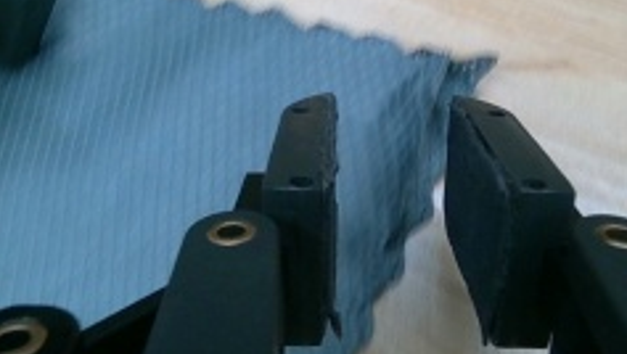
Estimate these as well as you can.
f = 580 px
**Estimate how far from the lens the spot at pixel 279,30 is. Use millimetres.**
147 millimetres

**Please estimate how far the spot at pixel 395,291 lies from the spot at pixel 321,141. Use millimetres.**
47 millimetres

**Distance from the spot at pixel 162,249 to the spot at pixel 392,128 (millimetres)?**
55 millimetres

**depth of the spot at pixel 321,141
Use millimetres.**
81 millimetres

**Please report the distance between the lens and the spot at pixel 617,30. Use millimetres.**
134 millimetres

**If I'm looking through this camera, how far away is the spot at pixel 392,128 (millimetres)?**
122 millimetres

**Which one is less deep in the scene, the spot at pixel 46,186 or the spot at pixel 395,291?**
the spot at pixel 395,291

